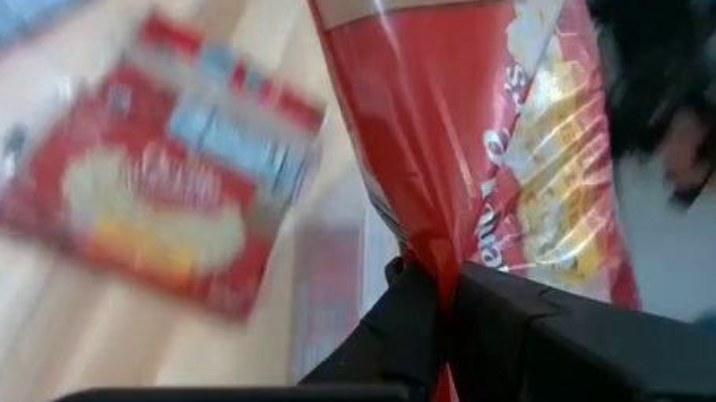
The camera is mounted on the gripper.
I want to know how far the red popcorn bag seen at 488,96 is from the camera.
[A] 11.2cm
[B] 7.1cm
A
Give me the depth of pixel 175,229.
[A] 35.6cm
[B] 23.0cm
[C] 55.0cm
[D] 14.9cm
A
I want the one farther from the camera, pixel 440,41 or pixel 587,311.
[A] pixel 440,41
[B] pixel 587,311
A
